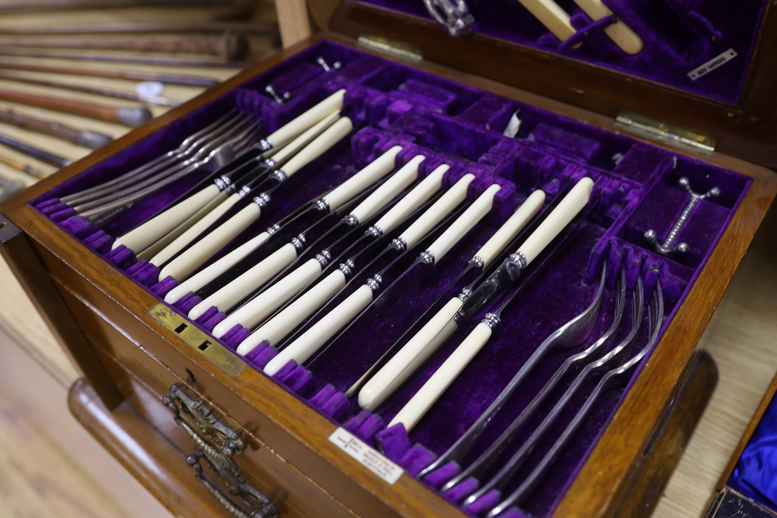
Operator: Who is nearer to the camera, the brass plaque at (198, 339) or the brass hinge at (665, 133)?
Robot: The brass plaque.
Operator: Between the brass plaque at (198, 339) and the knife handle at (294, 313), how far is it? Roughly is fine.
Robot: Approx. 60mm.
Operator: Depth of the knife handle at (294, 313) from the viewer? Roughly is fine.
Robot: Approx. 500mm.
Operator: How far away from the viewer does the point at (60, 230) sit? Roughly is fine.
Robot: Approx. 545mm.
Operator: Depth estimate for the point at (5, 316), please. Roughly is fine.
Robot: Approx. 787mm.
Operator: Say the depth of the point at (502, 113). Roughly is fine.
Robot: Approx. 639mm.
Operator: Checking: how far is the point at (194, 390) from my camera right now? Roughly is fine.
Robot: Approx. 511mm.
